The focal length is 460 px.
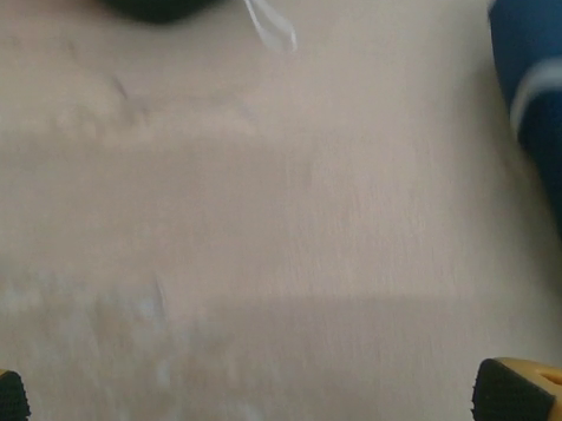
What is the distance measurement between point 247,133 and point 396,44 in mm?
102

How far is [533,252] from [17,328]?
0.597ft

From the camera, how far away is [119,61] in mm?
233

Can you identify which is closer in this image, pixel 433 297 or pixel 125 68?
pixel 433 297

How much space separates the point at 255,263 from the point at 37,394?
0.082 m

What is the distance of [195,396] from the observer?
0.137 meters

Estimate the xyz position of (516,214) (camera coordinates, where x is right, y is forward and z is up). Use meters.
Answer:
(0.090, 0.184, -0.001)

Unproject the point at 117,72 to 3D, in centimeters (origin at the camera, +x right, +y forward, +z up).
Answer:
(-8.3, 22.8, 7.0)

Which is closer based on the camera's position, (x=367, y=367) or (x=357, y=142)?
(x=367, y=367)

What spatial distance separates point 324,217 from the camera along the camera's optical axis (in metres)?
0.179

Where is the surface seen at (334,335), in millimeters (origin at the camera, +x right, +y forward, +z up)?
(17, 151, -41)

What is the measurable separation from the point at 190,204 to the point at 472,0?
0.691 ft

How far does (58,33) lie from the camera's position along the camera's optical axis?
0.812 ft

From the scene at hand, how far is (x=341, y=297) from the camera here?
0.159 m

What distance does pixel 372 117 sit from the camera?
0.214m

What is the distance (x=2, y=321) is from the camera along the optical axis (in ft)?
0.484

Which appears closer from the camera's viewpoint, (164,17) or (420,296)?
(420,296)

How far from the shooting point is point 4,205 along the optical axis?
0.578ft

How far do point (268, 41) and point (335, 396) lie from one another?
0.181 meters

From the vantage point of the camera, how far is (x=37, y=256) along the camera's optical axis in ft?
0.535

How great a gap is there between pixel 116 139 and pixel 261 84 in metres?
0.074
